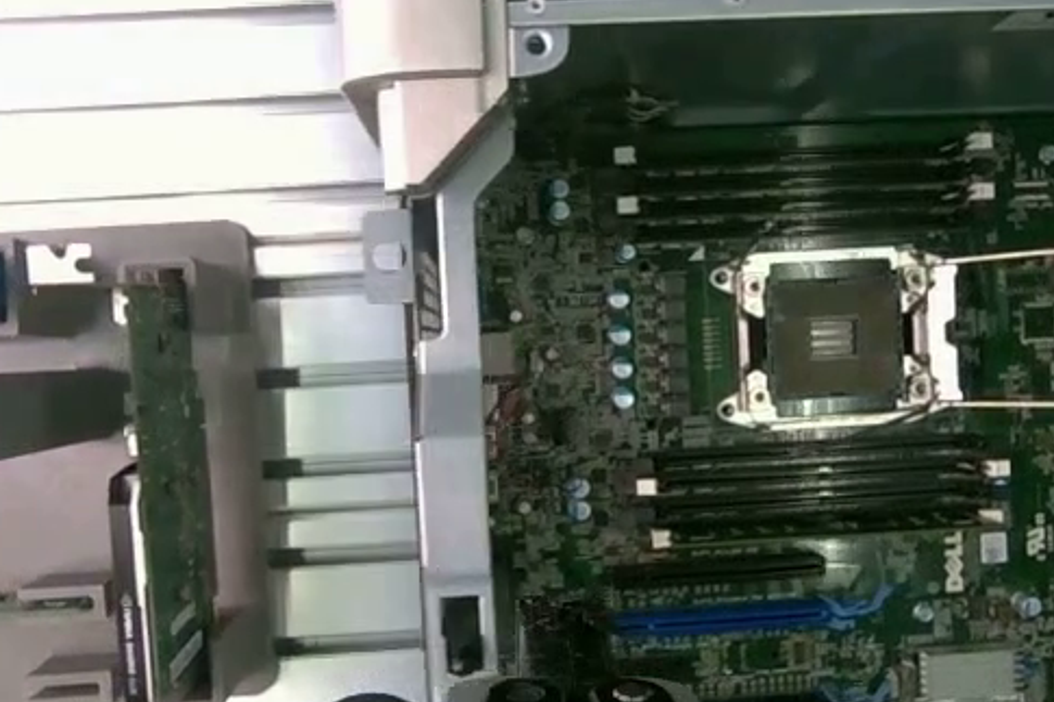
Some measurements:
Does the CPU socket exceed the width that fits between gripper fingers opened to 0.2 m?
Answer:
no
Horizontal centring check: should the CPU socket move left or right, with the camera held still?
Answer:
left
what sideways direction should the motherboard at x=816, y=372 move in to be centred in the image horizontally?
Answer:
left
